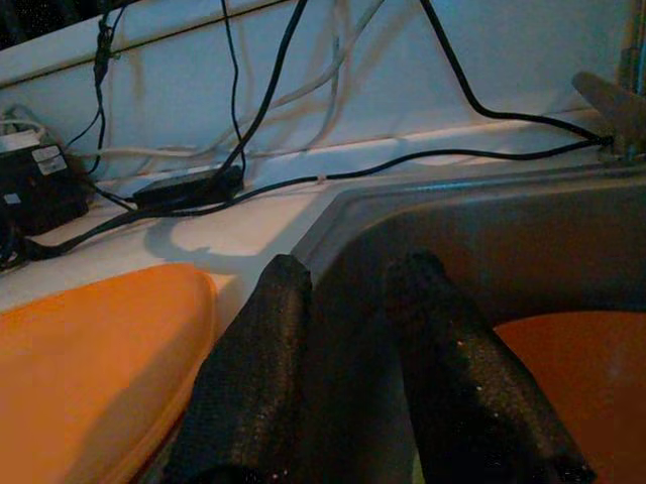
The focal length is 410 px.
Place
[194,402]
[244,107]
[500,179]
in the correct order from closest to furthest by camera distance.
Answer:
[194,402]
[500,179]
[244,107]

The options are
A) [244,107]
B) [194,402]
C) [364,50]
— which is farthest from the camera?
[244,107]

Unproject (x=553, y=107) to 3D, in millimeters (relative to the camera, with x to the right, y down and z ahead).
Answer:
(228, -129, 394)

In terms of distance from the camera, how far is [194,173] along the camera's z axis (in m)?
0.535

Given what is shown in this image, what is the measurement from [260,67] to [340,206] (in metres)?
0.196

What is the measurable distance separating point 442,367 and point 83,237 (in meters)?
0.477

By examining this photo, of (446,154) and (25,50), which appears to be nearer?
(446,154)

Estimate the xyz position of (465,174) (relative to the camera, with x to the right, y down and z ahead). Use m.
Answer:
(0.142, -0.062, 0.398)

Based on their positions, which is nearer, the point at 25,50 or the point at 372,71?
the point at 372,71

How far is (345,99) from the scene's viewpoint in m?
0.451

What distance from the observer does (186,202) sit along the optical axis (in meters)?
0.487

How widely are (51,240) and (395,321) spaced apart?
1.779 feet

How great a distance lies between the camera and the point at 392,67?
41.9 cm

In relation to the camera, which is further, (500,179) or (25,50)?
(25,50)

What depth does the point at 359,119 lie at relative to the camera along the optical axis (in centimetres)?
45.7

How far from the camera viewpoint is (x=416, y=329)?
0.253 feet

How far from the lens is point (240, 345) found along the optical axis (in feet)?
0.215

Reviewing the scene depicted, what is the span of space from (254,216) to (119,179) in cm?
29.5

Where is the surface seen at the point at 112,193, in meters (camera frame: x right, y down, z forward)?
(-0.309, -0.065, 0.586)

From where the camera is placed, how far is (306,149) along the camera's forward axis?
494mm

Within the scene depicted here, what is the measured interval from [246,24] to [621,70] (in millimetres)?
360

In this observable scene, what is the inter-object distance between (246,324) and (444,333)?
0.034 m

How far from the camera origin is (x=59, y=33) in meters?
0.501
